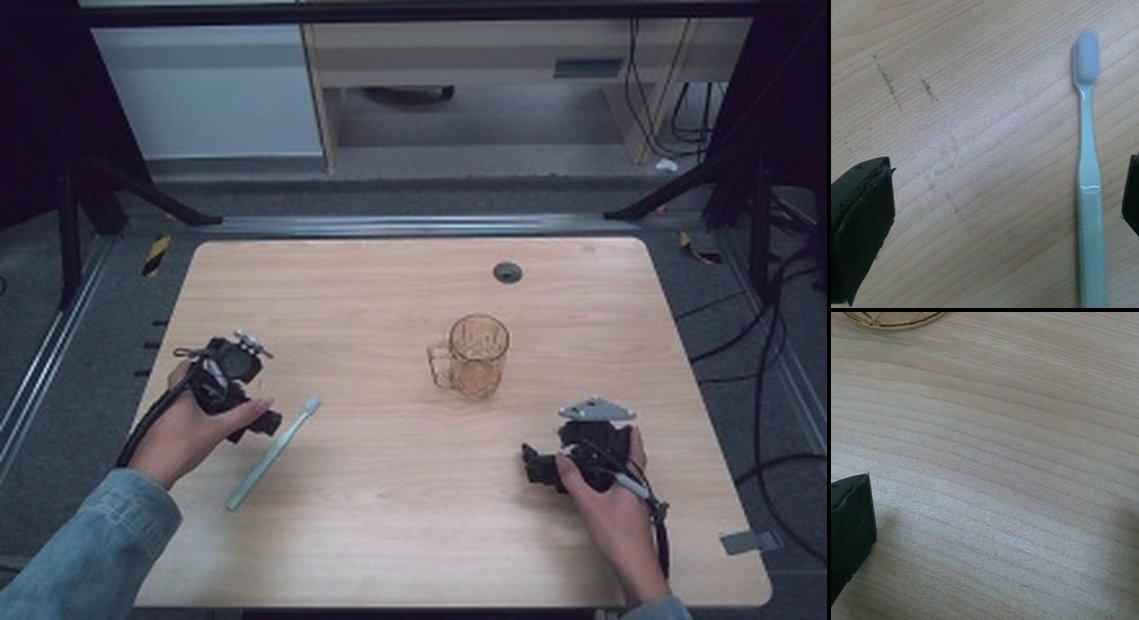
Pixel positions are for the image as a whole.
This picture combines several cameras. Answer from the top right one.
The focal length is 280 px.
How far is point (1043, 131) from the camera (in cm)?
16.0
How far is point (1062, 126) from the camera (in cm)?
15.8
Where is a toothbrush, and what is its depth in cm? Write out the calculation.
Position in the image: (1089, 186)
Edge pixels: (1078, 169), (1100, 168)
Size in pixels = sqrt((1100 - 1078)^2 + (169 - 168)^2) = 22 px
True size: about 1.1 cm
Distance from the camera = focal length * true size / size in pixels = 280 * 1.1 / 22 = 14.0 cm
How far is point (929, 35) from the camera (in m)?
0.173
